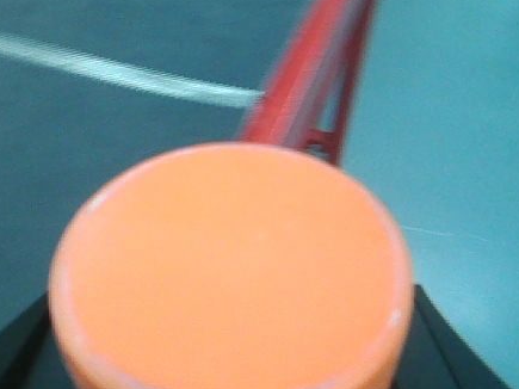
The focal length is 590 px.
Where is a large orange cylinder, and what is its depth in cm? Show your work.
Position in the image: (230, 278)
Opposite edges: (49, 305), (412, 305)
Size in pixels = 412 - 49 = 363 px
Real size ≈ 4.8 cm
Depth = focal length × real size / size in pixels = 590 × 4.8 / 363 = 7.8 cm
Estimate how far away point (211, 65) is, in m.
0.595
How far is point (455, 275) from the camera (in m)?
1.328
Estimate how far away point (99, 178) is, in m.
0.451
